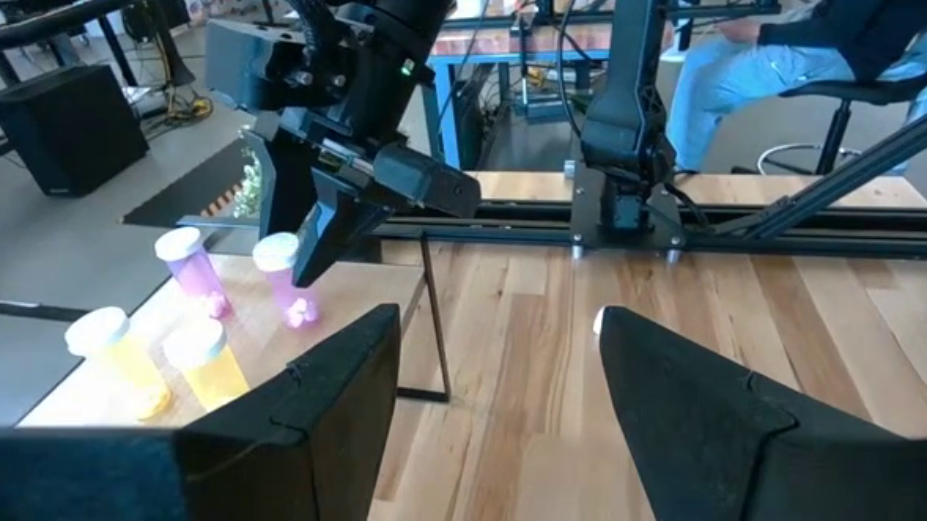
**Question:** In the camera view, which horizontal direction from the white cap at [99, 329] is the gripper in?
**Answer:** right

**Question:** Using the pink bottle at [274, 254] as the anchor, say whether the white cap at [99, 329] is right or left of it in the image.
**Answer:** left

